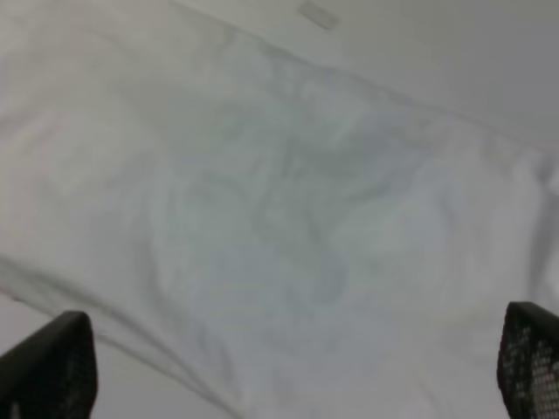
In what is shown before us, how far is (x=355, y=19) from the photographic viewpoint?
383 millimetres

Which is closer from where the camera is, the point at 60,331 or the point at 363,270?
the point at 60,331

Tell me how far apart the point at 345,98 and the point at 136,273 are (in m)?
0.185

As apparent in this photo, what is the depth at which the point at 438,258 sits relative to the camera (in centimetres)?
33.2

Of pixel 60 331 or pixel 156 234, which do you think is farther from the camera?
pixel 156 234

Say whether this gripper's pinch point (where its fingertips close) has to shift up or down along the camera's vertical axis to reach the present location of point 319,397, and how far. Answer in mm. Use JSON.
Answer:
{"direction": "down", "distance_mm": 76}

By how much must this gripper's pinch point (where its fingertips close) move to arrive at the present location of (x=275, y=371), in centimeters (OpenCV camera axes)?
(-0.6, 6.2, 18.8)

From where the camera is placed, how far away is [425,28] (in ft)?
1.236

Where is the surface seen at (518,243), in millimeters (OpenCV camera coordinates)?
(151, 19, 332)

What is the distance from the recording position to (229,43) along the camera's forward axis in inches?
14.95

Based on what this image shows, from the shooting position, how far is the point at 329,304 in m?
0.322

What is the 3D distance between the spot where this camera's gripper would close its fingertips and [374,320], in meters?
0.210

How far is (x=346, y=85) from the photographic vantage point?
372 mm

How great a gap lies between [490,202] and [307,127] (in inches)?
5.12

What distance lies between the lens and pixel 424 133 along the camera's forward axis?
1.172 ft

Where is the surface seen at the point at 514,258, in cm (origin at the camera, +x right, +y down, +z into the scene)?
(14.8, 2.9, 33.0)

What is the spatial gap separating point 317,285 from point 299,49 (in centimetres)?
17.2

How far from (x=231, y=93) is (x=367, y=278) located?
0.520 ft

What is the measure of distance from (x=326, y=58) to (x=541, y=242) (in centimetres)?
18.9

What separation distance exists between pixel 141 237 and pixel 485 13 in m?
0.286

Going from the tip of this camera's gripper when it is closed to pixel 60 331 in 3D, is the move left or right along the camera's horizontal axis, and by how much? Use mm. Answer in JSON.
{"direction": "left", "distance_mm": 47}

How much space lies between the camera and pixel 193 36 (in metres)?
0.384

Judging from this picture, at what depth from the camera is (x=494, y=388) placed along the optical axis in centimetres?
30.0

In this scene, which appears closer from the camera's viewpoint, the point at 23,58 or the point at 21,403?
the point at 21,403

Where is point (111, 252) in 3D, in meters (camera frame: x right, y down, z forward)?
(-0.109, 0.026, 0.346)
